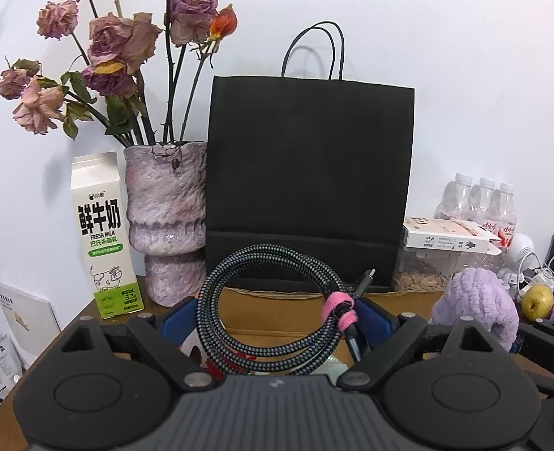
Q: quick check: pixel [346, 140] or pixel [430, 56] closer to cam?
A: pixel [346, 140]
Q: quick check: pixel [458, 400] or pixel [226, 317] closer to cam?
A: pixel [458, 400]
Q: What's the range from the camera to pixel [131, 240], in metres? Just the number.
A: 0.339
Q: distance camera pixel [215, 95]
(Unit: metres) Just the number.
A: 0.300
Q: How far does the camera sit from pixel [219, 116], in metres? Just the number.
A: 0.307
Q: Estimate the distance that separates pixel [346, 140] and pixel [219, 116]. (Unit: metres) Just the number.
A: 0.156
